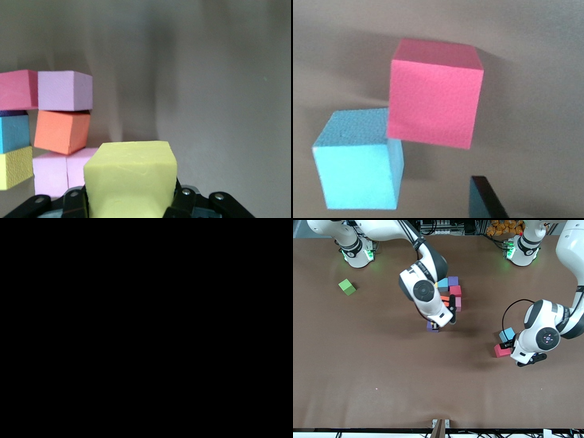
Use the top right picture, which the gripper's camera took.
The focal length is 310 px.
- Is it an upward or downward move in the gripper's image to point at the red block @ (434, 93)?
= up
- How big is the gap between the gripper tips and the loose light blue block @ (359, 160)? Report lengths in m. Number only.
= 0.072
- How far is the red block @ (434, 93) from where the picture was taken? Report lengths in m. Number only.
= 0.207
- Is it a move to the right to line the TCP up with the red block @ (434, 93)?
= Yes
